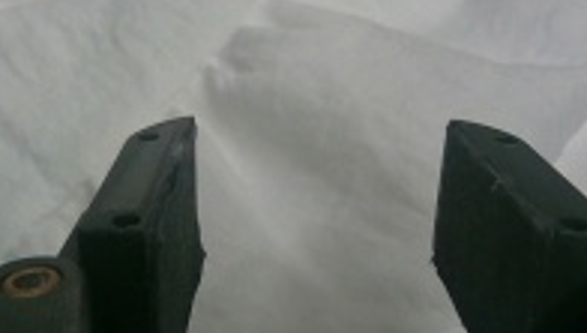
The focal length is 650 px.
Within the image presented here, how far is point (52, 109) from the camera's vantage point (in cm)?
17.7

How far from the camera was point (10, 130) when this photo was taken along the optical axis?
0.580 feet

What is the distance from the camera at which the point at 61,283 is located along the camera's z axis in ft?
0.23

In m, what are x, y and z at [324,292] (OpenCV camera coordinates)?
(0.008, 0.032, 0.165)

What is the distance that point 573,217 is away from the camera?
0.247 feet

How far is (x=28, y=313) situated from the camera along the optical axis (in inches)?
2.57

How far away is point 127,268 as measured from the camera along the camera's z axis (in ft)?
0.25

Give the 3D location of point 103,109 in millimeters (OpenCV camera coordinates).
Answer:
(-54, -16, 180)

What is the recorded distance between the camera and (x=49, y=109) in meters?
0.18

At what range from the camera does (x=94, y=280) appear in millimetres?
75

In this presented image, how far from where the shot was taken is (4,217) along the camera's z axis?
17.0 centimetres

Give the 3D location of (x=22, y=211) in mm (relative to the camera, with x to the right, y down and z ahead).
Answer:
(-73, 12, 171)
